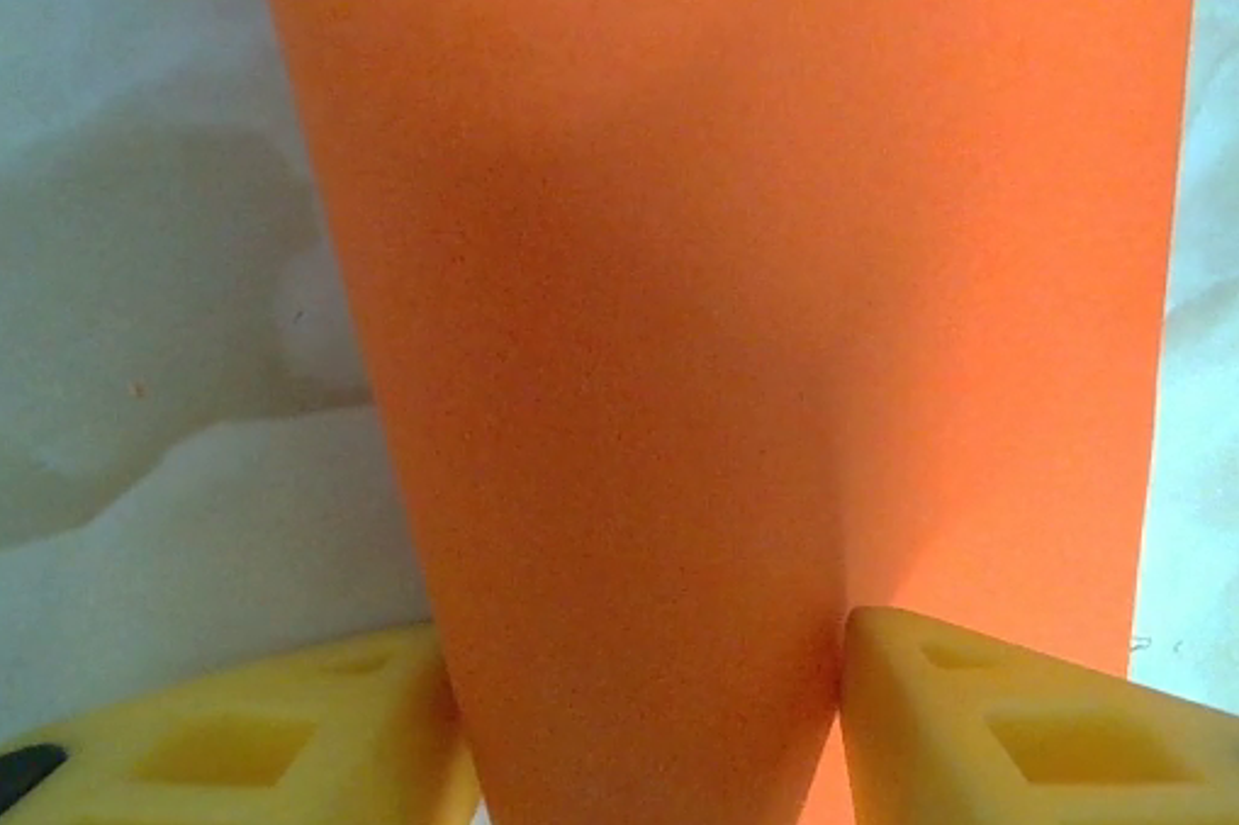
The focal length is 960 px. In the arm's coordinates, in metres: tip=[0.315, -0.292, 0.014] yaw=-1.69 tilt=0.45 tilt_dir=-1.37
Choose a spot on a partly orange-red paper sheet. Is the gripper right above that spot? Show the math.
Partly orange-red paper sheet: at (738, 49)
Going straight down, the gripper lands at: (651, 652)
Error right in the picture: about 0.005 m
Error up in the picture: about 0.057 m
Picture right, in the arm's axes = (cos(yaw), sin(yaw)) = (cos(-1.69), sin(-1.69)) = (-0.119, -0.993)
Picture up, in the arm's axes = (-sin(yaw), cos(yaw)) = (0.993, -0.119)
Move = error right * picture right + error up * picture up = 0.005 * (-0.119, -0.993) + 0.057 * (0.993, -0.119) = (0.056, -0.012) m
Goal = tip + move = (0.315, -0.292) + (0.056, -0.012) = (0.371, -0.304) m
Length of the move = sqrt(0.056^2 + (-0.012)^2) = 0.057 m
Lined up (within 0.02 m)? 0.057 >= 0.02, so no
